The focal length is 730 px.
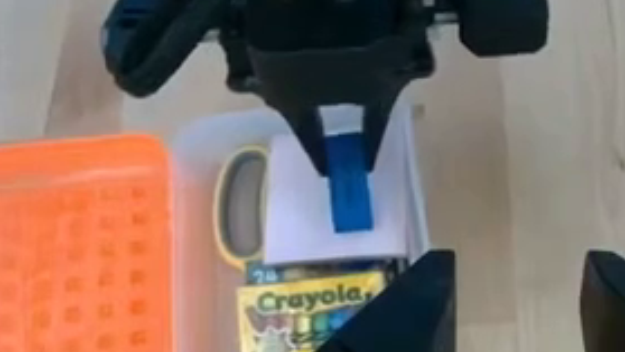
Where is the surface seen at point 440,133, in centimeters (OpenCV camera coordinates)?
(7.4, -2.5, 41.6)

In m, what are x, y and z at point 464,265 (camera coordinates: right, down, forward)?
(0.082, 0.048, 0.384)

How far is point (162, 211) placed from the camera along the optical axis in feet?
1.427

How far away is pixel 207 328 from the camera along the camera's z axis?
15.71 inches

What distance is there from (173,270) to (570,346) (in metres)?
0.209

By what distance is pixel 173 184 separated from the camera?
41.6 cm

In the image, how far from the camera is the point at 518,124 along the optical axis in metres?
0.407

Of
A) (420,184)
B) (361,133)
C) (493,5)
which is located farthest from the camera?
(420,184)

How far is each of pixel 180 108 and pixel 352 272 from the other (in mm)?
163

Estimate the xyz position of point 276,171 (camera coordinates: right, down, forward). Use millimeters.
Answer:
(-18, -3, 411)

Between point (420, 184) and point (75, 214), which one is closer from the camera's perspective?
point (420, 184)

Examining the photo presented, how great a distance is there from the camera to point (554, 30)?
16.68 inches

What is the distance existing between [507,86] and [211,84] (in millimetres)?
181

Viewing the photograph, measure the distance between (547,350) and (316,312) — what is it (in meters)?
0.119

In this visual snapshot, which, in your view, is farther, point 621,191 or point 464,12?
point 621,191

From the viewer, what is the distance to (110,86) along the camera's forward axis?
48.2 centimetres

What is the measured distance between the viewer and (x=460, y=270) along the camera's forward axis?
15.12 inches

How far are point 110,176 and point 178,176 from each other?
49 millimetres

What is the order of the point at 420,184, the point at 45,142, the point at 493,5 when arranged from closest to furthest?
1. the point at 493,5
2. the point at 420,184
3. the point at 45,142

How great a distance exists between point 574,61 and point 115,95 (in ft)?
0.929

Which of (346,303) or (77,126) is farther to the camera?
(77,126)

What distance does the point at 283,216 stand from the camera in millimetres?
396

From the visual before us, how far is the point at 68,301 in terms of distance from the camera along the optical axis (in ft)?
1.385
